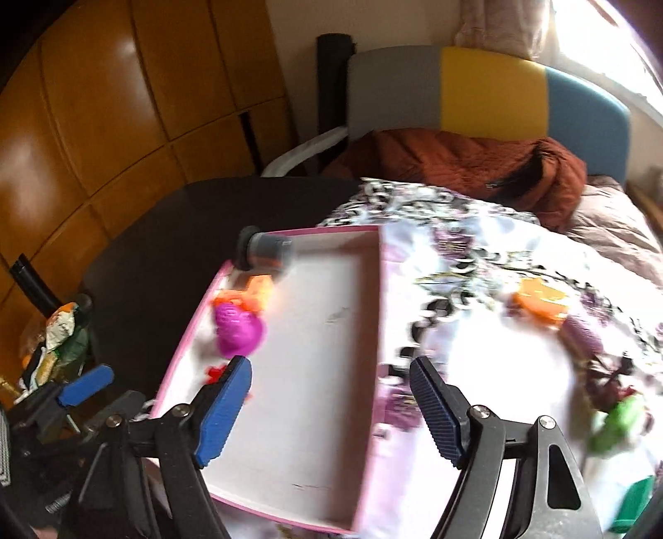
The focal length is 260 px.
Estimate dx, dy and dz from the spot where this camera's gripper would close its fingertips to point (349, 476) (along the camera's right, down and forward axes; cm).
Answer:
(1.3, 9.8, 1.9)

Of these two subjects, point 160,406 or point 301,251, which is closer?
point 160,406

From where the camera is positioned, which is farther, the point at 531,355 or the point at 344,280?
the point at 344,280

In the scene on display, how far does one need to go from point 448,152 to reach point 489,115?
26.1 cm

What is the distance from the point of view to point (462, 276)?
10.23 inches

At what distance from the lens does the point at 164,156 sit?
727 mm

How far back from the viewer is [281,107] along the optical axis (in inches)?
44.26

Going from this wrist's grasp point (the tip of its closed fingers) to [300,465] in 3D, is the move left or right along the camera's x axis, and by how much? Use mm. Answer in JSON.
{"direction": "left", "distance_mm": 23}

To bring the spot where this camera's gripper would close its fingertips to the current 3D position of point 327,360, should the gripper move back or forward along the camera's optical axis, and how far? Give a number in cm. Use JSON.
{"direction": "forward", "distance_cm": 8.9}

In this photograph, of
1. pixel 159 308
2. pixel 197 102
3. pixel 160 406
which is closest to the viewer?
pixel 160 406

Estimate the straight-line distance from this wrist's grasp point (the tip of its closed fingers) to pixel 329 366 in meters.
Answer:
0.09

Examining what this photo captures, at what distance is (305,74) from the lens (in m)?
1.00

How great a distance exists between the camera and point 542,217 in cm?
40.4

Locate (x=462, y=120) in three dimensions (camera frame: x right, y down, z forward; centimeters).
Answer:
(44.1, -56.1, 62.1)

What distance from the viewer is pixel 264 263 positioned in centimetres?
29.2

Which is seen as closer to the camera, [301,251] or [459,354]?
[459,354]

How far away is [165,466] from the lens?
1.76 inches

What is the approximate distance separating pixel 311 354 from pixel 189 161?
101.6 centimetres

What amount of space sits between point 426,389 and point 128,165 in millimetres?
1034

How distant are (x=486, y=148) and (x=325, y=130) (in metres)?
0.73

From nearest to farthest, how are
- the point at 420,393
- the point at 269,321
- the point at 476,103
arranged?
the point at 420,393 < the point at 269,321 < the point at 476,103

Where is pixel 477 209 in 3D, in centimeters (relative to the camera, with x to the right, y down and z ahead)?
(23.5, -12.9, 34.3)

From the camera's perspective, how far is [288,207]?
431 mm

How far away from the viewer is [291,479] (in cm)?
15.1

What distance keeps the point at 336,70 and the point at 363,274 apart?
3.425 feet

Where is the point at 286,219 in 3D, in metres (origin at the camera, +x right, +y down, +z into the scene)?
(-0.072, -0.116, 0.403)

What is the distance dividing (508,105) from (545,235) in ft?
1.94
